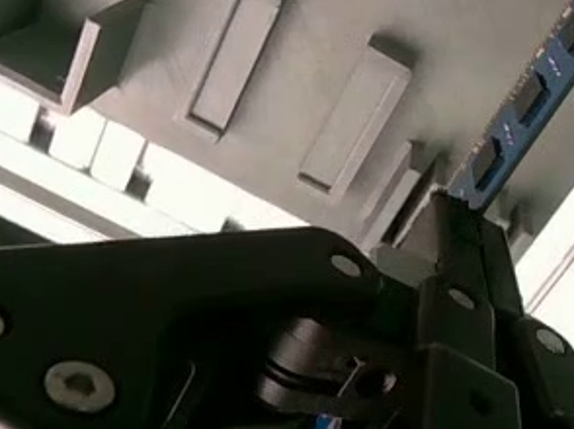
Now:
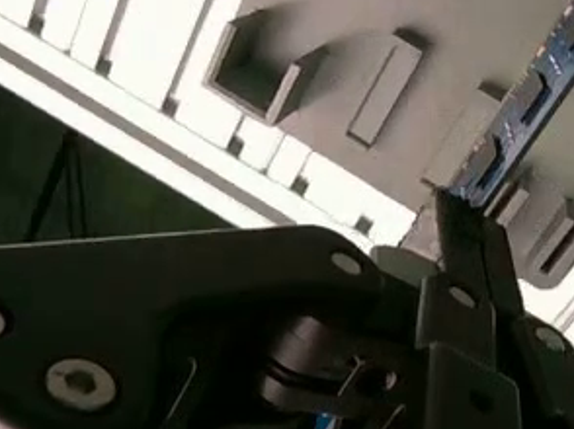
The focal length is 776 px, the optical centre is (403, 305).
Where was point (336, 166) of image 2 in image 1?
[183, 159]
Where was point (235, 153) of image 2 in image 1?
[42, 146]
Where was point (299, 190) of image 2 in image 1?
[139, 192]
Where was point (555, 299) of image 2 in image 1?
hidden
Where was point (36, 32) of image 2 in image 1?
out of view
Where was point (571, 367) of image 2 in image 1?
on the gripper
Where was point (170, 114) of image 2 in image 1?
out of view
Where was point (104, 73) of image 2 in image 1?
out of view
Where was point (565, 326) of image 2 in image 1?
hidden
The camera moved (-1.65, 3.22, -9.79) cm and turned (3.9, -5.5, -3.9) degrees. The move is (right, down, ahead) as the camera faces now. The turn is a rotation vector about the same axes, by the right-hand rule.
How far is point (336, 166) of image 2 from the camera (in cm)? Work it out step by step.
Same point in image 1: (183, 159)
Lens distortion: small
Without the rotation = (183, 159) rotated by (-3.9, 5.5, 3.9) degrees = (272, 204)
Shift in x = 272 − 336 = -64 px
Pixels from centre = 272 − 403 = -131 px
Depth = (focal length × move right − pixels from centre × move ahead) / shift = (776 × (-1.65) − (-131) × (-9.79)) / (-64) = (-1280.4 − 1282.49) / (-64) = -2562.89 / (-64) = 40.0 cm
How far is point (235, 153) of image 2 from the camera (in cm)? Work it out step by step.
Same point in image 1: (42, 146)
Lens distortion: small
Without the rotation = (42, 146) rotated by (-3.9, 5.5, 3.9) degrees = (142, 185)
Shift in x = 142 − 235 = -93 px
Pixels from centre = 142 − 403 = -261 px
Depth = (focal length × move right − pixels from centre × move ahead) / shift = (776 × (-1.65) − (-261) × (-9.79)) / (-93) = (-1280.4 − 2555.19) / (-93) = -3835.59 / (-93) = 41.2 cm
